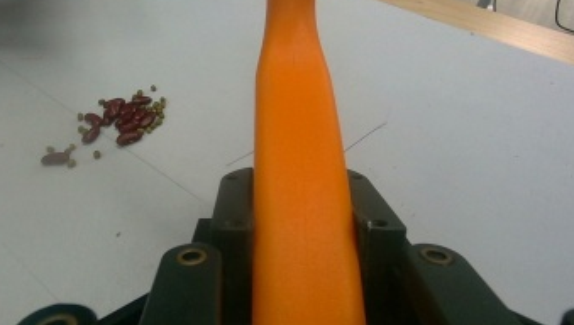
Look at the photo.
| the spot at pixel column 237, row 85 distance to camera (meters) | 0.298 |
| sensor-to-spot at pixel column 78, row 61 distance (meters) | 0.305 |
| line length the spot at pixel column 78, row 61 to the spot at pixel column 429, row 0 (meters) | 0.388 |
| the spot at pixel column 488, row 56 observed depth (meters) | 0.345 |
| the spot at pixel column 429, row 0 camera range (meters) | 0.451 |
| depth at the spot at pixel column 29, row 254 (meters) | 0.193 |
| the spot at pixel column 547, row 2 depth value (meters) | 1.782 |
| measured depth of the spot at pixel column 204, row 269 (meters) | 0.065 |
